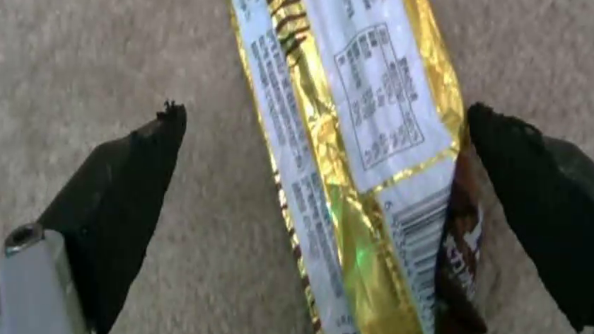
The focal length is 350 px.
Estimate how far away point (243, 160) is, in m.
0.133
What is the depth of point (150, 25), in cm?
14.8
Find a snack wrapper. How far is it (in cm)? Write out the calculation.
Location: (348, 68)
Endpoints: (259, 119), (452, 67)
Apparent size = √((452 - 259)² + (119 - 67)²) = 200 px
Real size ≈ 7.0 cm
Distance = focal length × real size / apparent size = 350 × 7.0 / 200 = 12.2 cm
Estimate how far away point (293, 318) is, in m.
0.122
